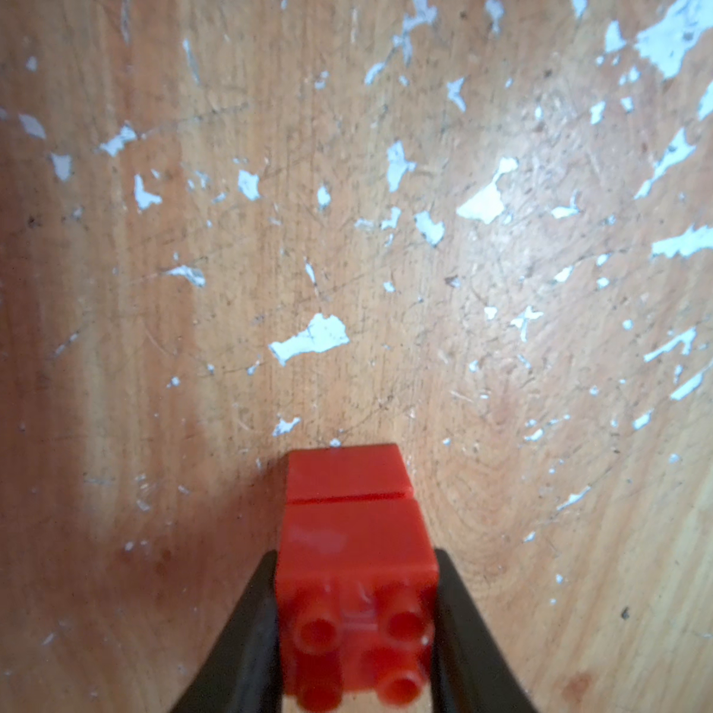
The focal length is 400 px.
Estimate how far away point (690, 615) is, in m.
0.155
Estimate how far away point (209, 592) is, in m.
0.122
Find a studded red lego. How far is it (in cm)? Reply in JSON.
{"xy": [355, 577], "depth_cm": 7.4}
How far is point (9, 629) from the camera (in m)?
0.117
